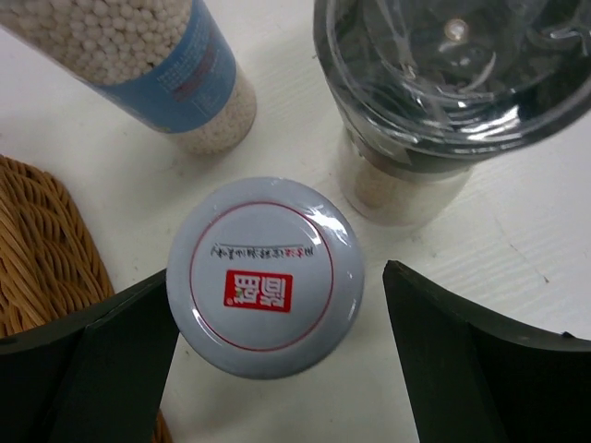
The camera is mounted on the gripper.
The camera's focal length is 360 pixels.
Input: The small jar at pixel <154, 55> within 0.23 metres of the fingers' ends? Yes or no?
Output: Yes.
